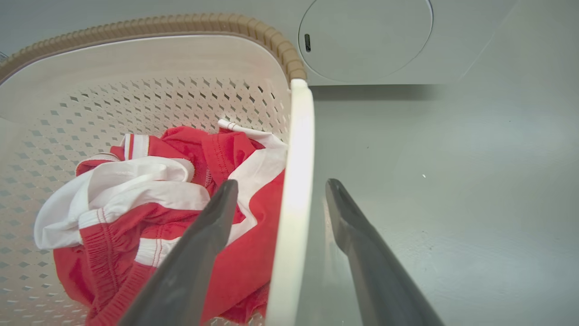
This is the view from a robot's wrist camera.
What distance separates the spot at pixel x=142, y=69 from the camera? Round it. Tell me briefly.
Maybe 8 inches.

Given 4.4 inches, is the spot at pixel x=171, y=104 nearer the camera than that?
No

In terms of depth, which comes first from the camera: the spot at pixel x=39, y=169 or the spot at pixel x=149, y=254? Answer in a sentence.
The spot at pixel x=149, y=254 is nearer.

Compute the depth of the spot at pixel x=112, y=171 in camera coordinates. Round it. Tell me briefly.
Close to 7 inches.

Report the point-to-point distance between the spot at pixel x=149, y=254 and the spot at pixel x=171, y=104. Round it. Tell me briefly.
~6 inches

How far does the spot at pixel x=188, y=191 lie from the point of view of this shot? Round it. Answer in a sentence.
I'd say 8 inches.

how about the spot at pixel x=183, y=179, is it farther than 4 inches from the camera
Yes

